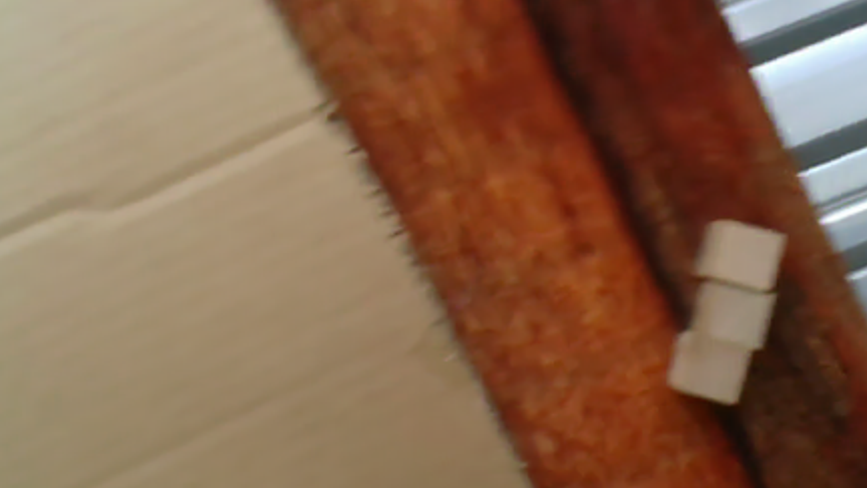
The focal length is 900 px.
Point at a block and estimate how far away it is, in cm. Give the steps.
Position in the image: (741, 254)
Endpoints: (703, 245), (777, 263)
Apparent size = sqrt((777 - 703)^2 + (263 - 245)^2) = 76 px
Physical size: about 2.5 cm
Depth = focal length * physical size / apparent size = 900 * 2.5 / 76 = 29.6 cm
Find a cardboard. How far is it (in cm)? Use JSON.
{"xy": [169, 362], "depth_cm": 30.0}
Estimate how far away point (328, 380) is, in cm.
30.4
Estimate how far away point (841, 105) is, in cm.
31.7
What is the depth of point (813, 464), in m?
0.320
